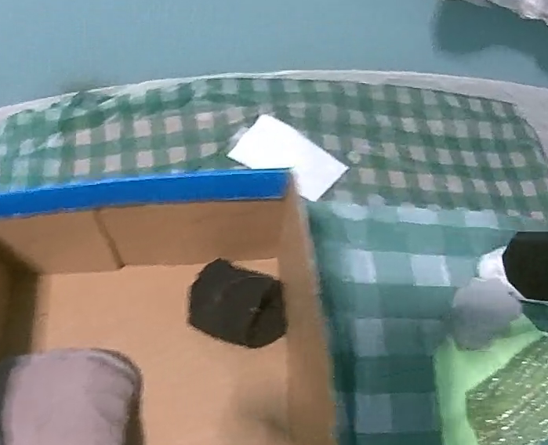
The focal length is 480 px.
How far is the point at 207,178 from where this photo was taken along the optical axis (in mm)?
291

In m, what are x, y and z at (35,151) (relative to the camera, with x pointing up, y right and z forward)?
(0.158, -0.453, 0.858)

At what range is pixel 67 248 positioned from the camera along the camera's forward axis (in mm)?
337

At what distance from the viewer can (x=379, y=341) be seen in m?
0.36

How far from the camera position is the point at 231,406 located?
1.051 ft

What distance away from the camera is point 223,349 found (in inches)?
13.51

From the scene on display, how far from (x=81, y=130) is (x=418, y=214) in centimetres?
69.9

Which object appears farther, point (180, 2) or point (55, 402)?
point (180, 2)

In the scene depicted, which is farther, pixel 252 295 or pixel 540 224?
pixel 540 224

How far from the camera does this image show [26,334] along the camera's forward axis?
33.3 centimetres

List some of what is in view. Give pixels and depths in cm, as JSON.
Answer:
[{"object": "white paper", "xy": [289, 153], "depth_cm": 87.4}, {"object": "grey sock", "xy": [485, 314], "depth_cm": 34.2}, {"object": "blue-rimmed cardboard box", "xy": [121, 193], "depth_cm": 29.1}, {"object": "rolled grey towel", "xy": [66, 439], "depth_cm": 26.1}, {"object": "bright green cloth", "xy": [462, 432], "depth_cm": 32.3}, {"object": "green checked cloth", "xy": [387, 126], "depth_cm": 94.5}]

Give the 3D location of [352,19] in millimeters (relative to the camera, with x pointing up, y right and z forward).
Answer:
(386, 165, 852)

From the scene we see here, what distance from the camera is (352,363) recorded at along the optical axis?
347mm

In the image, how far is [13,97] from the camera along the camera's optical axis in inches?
33.55

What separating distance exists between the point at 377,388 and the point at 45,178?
0.73 metres

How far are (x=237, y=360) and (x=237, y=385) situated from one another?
0.02 metres

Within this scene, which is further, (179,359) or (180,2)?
(180,2)

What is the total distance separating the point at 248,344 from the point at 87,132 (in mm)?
715
